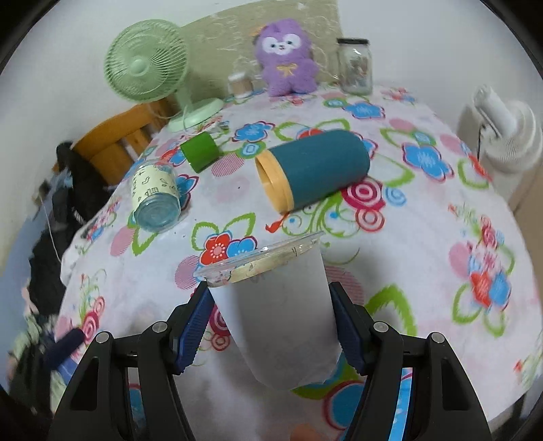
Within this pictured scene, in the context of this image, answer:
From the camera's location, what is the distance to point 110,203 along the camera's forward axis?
0.344 metres

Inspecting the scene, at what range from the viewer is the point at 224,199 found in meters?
0.249

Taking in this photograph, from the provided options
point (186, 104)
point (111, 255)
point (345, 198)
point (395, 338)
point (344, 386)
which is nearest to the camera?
point (395, 338)

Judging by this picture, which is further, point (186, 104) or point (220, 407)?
point (186, 104)

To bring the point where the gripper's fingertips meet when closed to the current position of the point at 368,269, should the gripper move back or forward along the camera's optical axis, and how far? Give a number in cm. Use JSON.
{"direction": "forward", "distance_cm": 3.0}

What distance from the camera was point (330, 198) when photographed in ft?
0.697

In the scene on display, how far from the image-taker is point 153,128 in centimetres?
60.8

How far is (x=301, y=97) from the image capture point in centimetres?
40.5

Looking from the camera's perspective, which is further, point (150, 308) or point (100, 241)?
point (100, 241)

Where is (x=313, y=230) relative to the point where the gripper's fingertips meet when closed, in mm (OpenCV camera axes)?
(39, -38, 66)

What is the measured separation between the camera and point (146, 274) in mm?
212

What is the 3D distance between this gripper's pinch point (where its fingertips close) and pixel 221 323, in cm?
6.7

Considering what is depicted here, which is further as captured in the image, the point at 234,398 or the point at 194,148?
the point at 194,148

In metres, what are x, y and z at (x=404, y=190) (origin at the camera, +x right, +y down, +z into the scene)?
(0.150, -0.047, 0.195)

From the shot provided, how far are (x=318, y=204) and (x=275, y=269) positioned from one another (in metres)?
0.145

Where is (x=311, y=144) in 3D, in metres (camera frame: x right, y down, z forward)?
(0.039, -0.084, 0.185)

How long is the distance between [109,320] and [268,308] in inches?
9.30

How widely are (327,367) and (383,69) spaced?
26.82 inches

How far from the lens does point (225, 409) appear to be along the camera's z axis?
0.116 metres

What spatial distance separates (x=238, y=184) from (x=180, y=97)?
15.69 inches

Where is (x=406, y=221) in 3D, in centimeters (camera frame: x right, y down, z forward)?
(13.4, -1.1, 17.4)

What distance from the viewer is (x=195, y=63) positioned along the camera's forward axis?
436 millimetres

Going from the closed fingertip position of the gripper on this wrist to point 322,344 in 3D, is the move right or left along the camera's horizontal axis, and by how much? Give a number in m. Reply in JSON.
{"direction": "right", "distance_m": 0.023}

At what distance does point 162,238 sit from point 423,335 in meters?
0.291

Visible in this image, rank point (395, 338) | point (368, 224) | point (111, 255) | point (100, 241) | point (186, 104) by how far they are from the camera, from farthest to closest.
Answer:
point (186, 104), point (100, 241), point (111, 255), point (368, 224), point (395, 338)

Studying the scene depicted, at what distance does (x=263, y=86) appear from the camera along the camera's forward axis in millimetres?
503

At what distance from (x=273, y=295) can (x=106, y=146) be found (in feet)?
3.146
